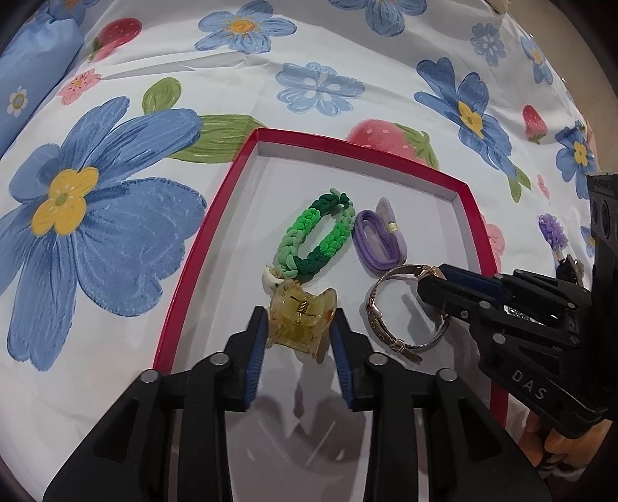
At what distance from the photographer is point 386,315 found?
0.144 meters

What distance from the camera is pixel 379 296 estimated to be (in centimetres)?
15.0

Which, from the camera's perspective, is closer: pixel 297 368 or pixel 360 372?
pixel 360 372

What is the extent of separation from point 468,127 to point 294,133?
0.351 metres

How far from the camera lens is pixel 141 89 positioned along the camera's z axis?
0.623 ft

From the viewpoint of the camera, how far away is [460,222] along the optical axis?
0.192m

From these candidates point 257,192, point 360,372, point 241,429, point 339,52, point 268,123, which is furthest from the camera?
point 339,52

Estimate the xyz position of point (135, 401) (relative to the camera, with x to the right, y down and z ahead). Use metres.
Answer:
(-0.052, 0.047, 0.052)

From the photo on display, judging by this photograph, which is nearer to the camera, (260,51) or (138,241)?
(138,241)

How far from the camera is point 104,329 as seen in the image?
0.100m

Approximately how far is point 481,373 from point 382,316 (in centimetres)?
10.2

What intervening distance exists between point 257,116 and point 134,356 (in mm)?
234

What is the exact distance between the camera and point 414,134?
0.230 metres

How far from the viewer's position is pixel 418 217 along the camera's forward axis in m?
0.189

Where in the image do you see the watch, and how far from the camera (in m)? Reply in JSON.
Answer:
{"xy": [402, 309], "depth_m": 0.147}

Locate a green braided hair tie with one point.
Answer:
[315, 239]

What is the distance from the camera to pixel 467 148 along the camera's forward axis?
259 millimetres

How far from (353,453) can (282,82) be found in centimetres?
36.1

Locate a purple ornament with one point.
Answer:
(554, 232)

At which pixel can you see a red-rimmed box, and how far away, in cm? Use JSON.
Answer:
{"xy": [216, 216], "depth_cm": 14.3}

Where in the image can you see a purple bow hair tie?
(381,239)

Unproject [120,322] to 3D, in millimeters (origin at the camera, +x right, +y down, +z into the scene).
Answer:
(-103, 39, 106)
